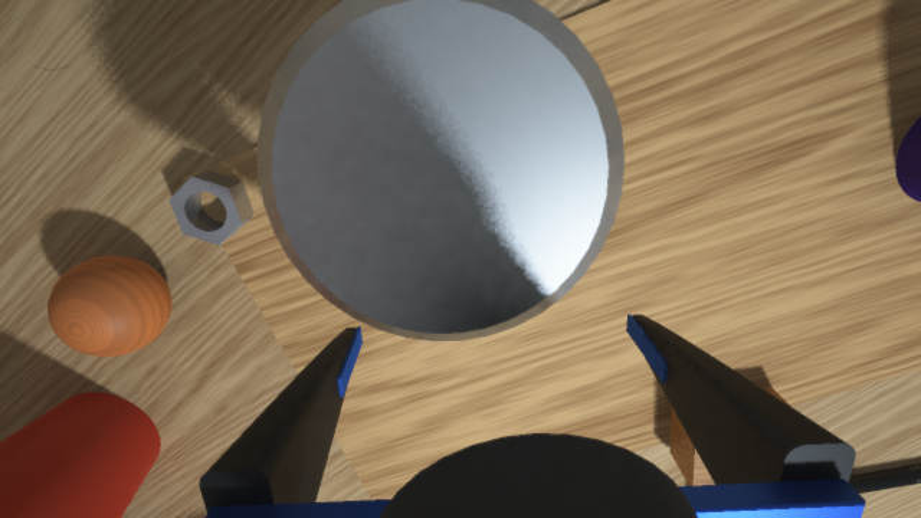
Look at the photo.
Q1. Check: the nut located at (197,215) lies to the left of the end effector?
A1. Yes

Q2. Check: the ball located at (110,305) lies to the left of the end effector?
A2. Yes

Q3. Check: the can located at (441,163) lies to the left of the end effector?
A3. Yes

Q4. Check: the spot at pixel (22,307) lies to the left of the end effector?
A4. Yes

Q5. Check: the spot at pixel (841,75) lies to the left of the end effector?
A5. No

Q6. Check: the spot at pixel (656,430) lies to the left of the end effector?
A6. No

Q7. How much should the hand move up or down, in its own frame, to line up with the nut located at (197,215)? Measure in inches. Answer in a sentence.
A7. In the tool frame, the up-or-down offset from the tool line to the nut located at (197,215) is 1.1 in up.

